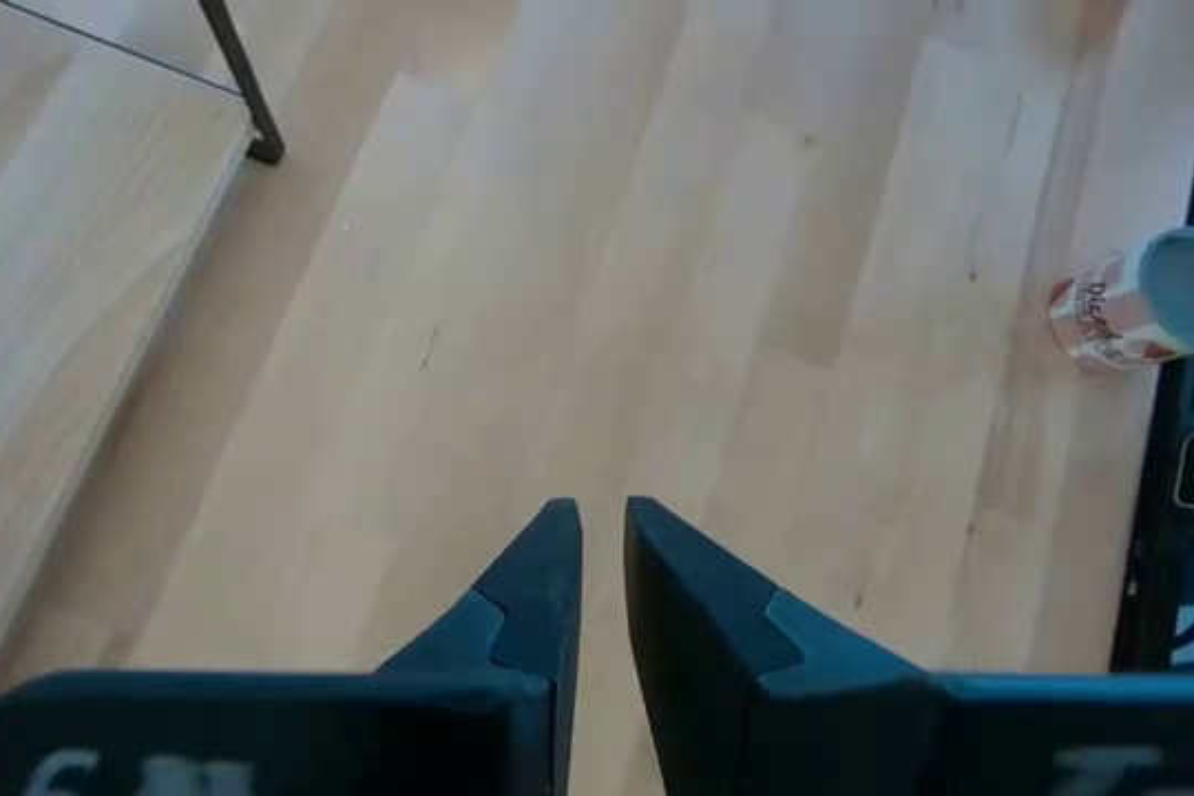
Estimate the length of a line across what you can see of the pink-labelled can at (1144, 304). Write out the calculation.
Real span ≈ 6.0 cm
Opposite edges: (1130, 251), (1160, 362)
Span in the image = sqrt((1160 - 1130)^2 + (362 - 251)^2) = 115 px
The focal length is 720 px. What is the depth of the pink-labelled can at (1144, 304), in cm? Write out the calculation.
Depth = focal length * real span / span in the image = 720 * 6.0 / 115 = 37.6 cm
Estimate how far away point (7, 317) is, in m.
0.306
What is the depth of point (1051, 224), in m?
0.424
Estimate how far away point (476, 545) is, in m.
0.354
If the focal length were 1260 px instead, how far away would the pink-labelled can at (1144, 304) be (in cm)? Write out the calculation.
Depth = focal length * real span / span in the image = 1260 * 6.0 / 115 = 65.7 cm
